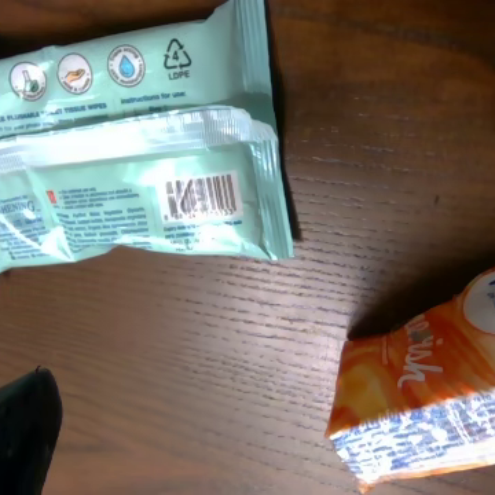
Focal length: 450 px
Tap the barcode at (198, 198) on its side farthest from the orange pocket tissue pack at (415, 428). Does it scoot right or left as the camera sees it?
Answer:
right
If a grasp were aimed at the exact centre of this view, on which side of the gripper would the orange pocket tissue pack at (415, 428) be, right or left?
Answer:
right
After spinning the image half a turn, is the wipes pack at (161, 180) on the left-hand side?
Answer:
no
